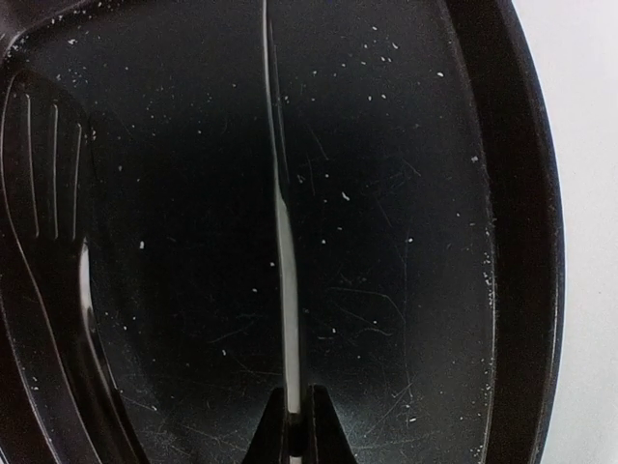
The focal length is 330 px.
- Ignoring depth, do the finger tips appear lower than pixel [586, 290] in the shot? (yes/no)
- yes
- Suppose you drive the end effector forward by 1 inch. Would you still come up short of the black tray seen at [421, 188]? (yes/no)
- yes
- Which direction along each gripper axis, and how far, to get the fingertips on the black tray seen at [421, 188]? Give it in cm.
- right 4 centimetres, up 5 centimetres, forward 4 centimetres
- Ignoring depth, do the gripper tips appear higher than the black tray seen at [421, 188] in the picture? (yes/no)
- no
